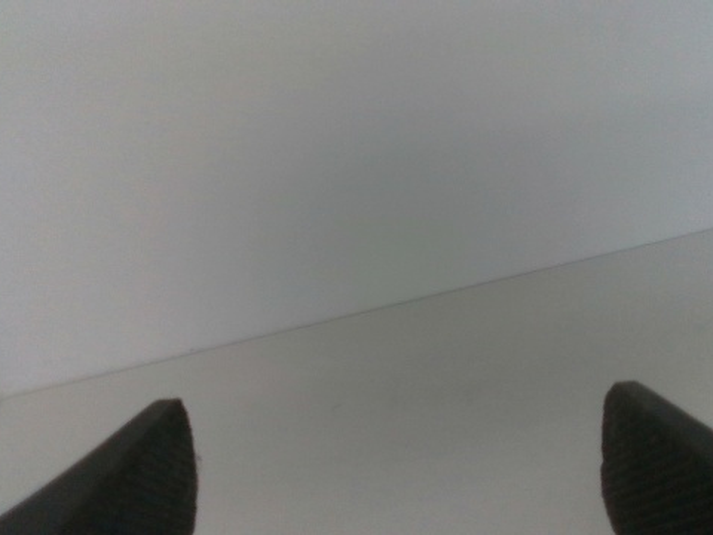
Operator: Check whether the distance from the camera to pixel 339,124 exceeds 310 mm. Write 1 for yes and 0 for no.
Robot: 1
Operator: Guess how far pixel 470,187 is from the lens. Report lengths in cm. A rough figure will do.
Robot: Roughly 63 cm from the viewpoint.
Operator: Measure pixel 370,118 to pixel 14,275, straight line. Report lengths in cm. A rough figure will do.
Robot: It's about 33 cm.
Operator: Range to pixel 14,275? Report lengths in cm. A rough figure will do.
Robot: Depth: 59 cm.
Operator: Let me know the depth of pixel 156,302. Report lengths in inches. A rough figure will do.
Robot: The depth is 25 in.
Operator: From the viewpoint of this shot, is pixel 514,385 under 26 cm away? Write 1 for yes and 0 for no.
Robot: 0
